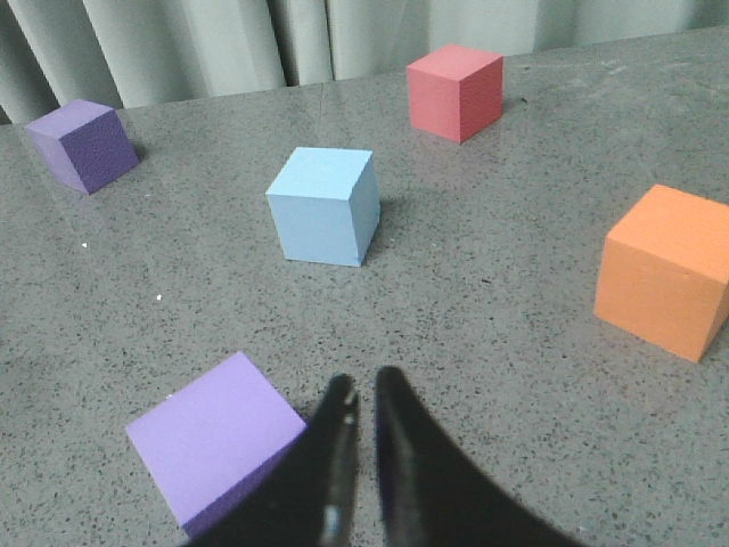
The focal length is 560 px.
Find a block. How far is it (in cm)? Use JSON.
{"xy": [664, 270], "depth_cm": 28.6}
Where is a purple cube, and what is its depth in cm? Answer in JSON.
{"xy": [82, 141], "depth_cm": 50.6}
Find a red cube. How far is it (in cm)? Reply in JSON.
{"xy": [457, 82], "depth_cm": 47.3}
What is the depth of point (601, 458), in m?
0.274
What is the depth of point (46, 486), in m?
0.304
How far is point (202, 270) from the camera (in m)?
0.424
